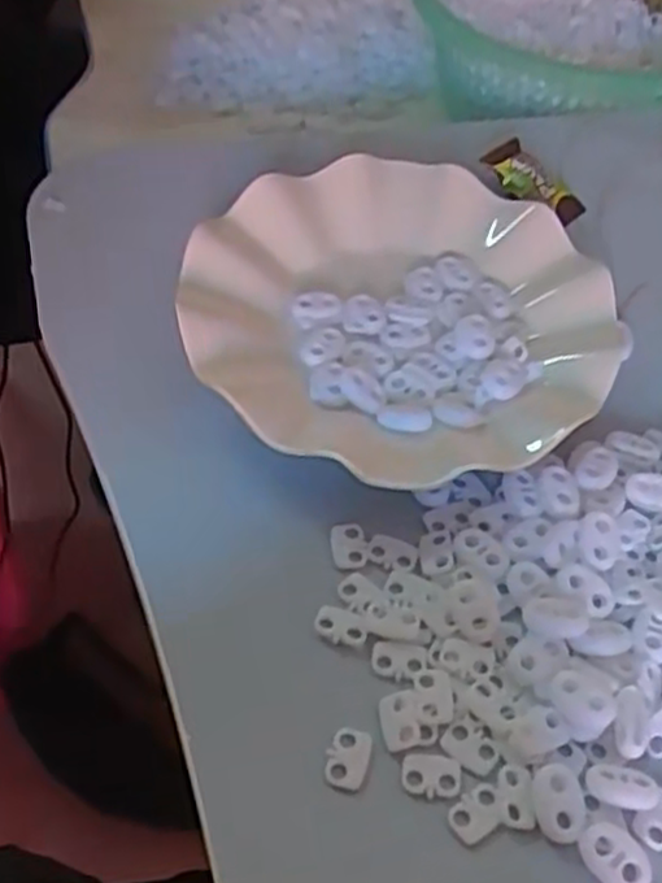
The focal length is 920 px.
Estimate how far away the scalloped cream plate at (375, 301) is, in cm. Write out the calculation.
Endpoints: (177, 321), (624, 323)
True size ≈ 18.7 cm
Size in pixels = √((624 − 177)² + (323 − 321)²) = 447 px
Depth = focal length × true size ÷ size in pixels = 920 × 18.7 ÷ 447 = 38.5 cm
